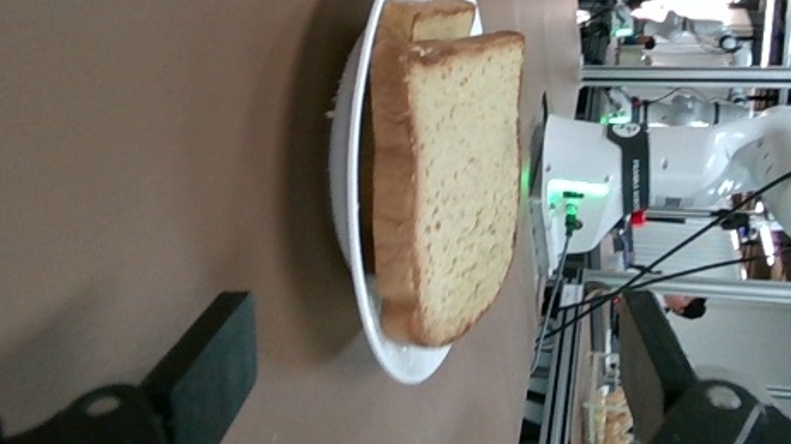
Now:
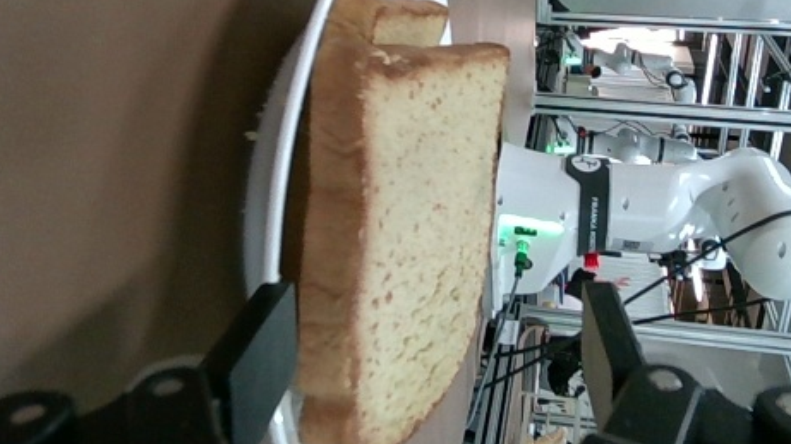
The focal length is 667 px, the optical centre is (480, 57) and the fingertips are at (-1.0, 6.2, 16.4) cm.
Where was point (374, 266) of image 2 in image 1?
[425, 202]
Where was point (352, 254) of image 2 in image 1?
[408, 193]
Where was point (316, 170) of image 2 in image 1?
[378, 135]
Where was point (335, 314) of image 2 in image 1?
[399, 236]
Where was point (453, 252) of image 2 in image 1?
[488, 196]
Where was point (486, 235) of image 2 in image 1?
[516, 185]
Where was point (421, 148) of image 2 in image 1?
[454, 116]
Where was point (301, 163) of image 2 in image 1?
[367, 131]
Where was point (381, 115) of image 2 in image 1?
[421, 93]
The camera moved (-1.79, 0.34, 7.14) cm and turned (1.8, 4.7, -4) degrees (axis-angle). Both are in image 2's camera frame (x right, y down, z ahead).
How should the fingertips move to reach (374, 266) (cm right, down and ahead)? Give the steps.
Match in image 1: (425, 202)
Lens distortion: small
Corrected for the turn = (425, 202) rotated by (-1.8, -4.7, 4) degrees = (358, 220)
Parallax in y = 220 - 266 = -46 px
Pixels from centre = 220 - 57 = 163 px
Depth = (focal length × move down - pixels from centre × move ahead) / parallax = (667 × 0.34 - 163 × 7.14) / (-46) = (226.78 - 1163.82) / (-46) = -937.04 / (-46) = 20.4 cm
Right of the camera = (x - centre x) × depth / focal length = (374 - 480) × 20.4 / 667 = -3.2 cm
Down from the camera = (y - centre y) × depth / focal length = (266 - 57) × 20.4 / 667 = 6.4 cm
Offset = (right, down, depth) - fingertips = (-3.2, 6.4, 20.4) - (-1.0, 6.2, 16.4) = (-2.2, 0.2, 4.0) cm
Is that point where the fingertips would close? no
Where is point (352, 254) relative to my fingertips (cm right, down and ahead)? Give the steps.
Match in image 1: (408, 193)
Lens distortion: small
Corrected for the turn = (408, 193) rotated by (-1.8, -4.7, 4) degrees = (341, 209)
Parallax in y = 209 - 254 = -45 px
Pixels from centre = 209 - 57 = 152 px
Depth = (focal length × move down - pixels from centre × move ahead) / parallax = (667 × 0.34 - 152 × 7.14) / (-45) = (226.78 - 1085.28) / (-45) = -858.5 / (-45) = 19.1 cm
Right of the camera = (x - centre x) × depth / focal length = (352 - 480) × 19.1 / 667 = -3.7 cm
Down from the camera = (y - centre y) × depth / focal length = (254 - 57) × 19.1 / 667 = 5.6 cm
Offset = (right, down, depth) - fingertips = (-3.7, 5.6, 19.1) - (-1.0, 6.2, 16.4) = (-2.7, -0.6, 2.7) cm
Is that point where the fingertips would close? no
